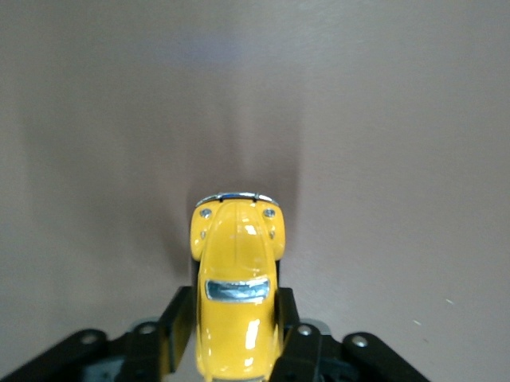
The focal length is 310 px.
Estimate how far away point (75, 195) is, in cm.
15.1
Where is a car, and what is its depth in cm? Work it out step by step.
Pixel: (237, 227)
Edges: (196, 287), (277, 287)
Size in the image = 277 − 196 = 81 px
Real size ≈ 3.7 cm
Distance = focal length × real size / size in the image = 310 × 3.7 / 81 = 14.2 cm
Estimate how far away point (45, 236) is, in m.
0.153
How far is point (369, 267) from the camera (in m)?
0.172
